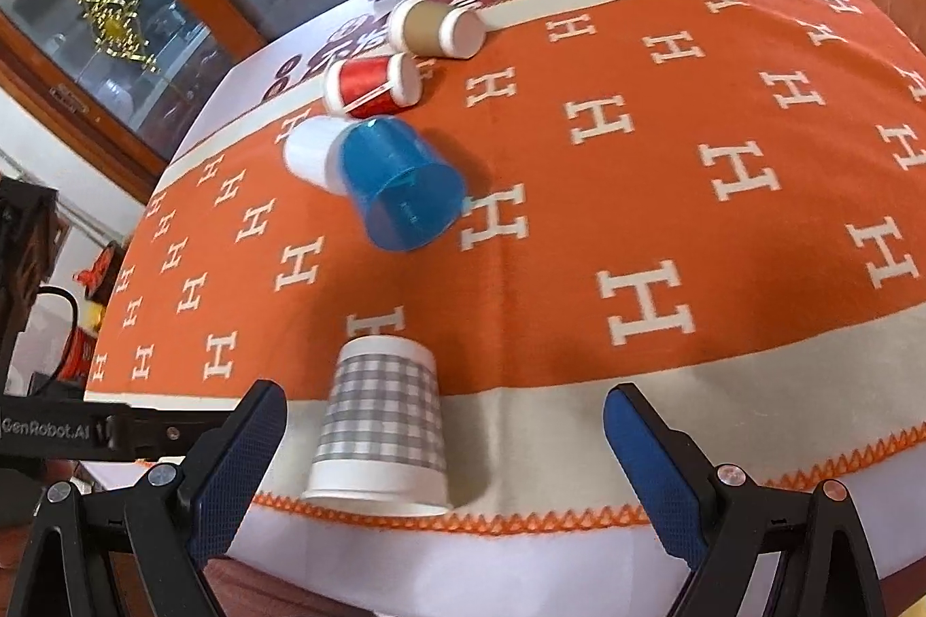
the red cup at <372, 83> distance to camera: 35.8 centimeters
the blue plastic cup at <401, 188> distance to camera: 25.8 centimeters
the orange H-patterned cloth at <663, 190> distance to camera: 23.8 centimeters
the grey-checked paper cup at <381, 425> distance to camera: 18.3 centimeters
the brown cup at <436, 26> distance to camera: 36.4 centimeters
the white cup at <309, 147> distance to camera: 33.7 centimeters
